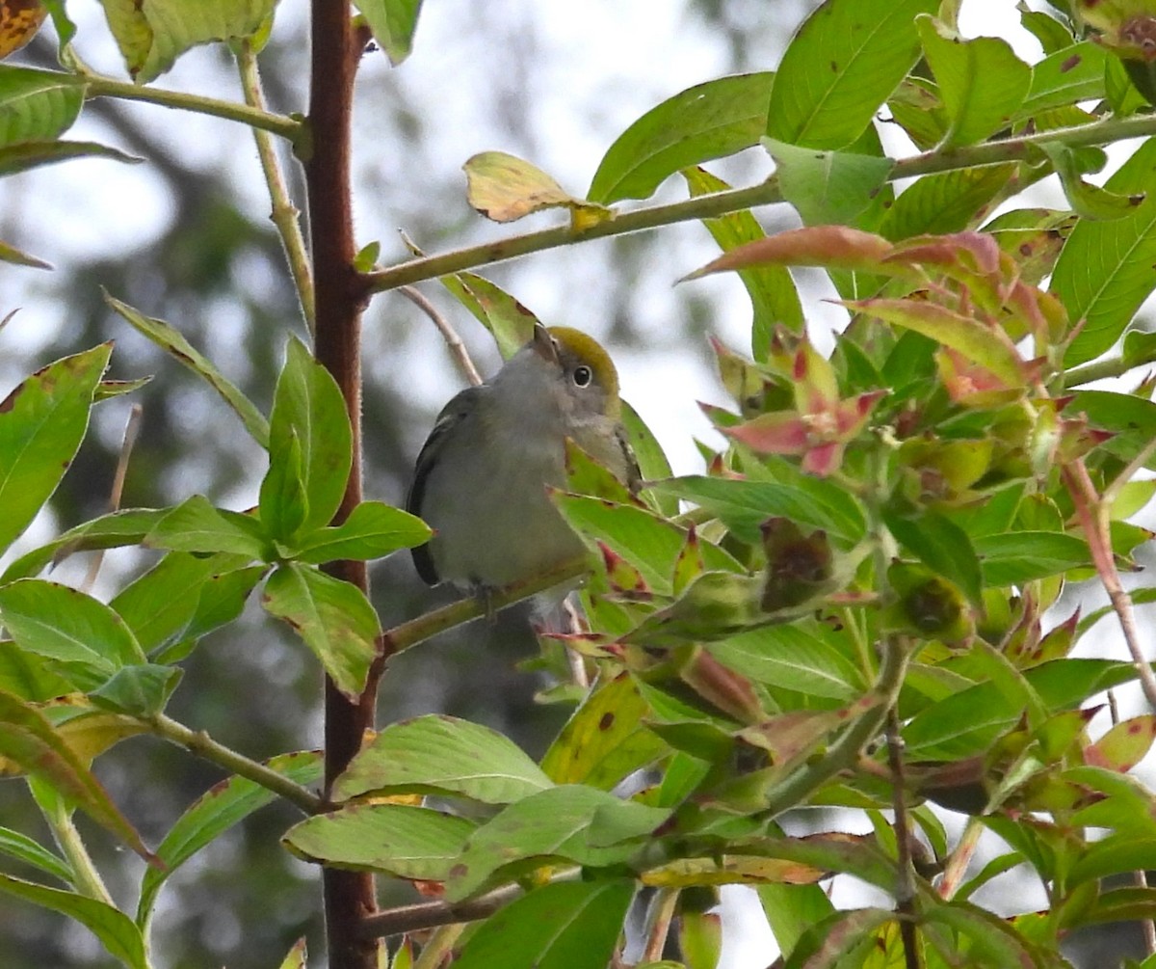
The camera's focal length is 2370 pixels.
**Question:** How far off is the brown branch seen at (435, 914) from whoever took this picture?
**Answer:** approximately 69 centimeters

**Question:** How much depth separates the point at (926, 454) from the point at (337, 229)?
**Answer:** approximately 21 centimeters

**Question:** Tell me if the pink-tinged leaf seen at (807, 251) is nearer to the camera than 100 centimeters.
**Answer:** yep

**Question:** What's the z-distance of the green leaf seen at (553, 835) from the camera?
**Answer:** approximately 59 centimeters

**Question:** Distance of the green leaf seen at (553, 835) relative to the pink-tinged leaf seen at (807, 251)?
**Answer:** approximately 16 centimeters

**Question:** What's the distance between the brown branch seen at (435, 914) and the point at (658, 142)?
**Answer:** approximately 24 centimeters

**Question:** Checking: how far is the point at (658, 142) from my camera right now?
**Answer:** approximately 71 centimeters

